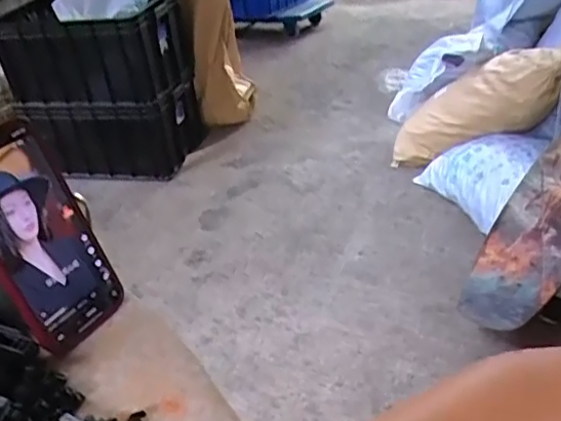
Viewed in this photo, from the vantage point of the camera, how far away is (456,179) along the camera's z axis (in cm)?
168.0

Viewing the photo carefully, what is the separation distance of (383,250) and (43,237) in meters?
1.196

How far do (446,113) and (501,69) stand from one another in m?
0.256

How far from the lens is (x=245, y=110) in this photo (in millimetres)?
1671

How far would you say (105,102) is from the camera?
155.4cm

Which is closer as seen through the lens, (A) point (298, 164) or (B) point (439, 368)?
(B) point (439, 368)

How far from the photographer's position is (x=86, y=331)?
17.34 inches

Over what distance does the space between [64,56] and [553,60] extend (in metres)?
1.599

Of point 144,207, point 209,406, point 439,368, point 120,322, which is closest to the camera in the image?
point 209,406

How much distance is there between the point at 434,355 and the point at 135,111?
940 mm

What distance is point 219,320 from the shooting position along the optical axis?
4.591 ft

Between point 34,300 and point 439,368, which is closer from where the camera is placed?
point 34,300

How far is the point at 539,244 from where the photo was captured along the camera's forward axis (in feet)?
4.741

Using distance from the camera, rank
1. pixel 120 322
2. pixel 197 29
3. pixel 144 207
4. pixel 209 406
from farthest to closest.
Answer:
pixel 144 207, pixel 197 29, pixel 120 322, pixel 209 406

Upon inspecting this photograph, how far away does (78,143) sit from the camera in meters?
1.692

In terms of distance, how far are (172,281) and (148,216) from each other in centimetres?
24.2

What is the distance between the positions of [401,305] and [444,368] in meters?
0.187

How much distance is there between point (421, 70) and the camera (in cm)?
156.6

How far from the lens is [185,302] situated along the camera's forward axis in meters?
1.430

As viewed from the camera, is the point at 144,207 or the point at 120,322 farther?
the point at 144,207

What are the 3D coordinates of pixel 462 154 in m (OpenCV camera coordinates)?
(0.492, -0.151, 1.672)

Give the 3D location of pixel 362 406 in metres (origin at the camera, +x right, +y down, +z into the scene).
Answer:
(0.170, 0.404, 1.254)

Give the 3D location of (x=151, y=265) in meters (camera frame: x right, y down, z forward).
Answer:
(-0.326, 0.138, 1.521)
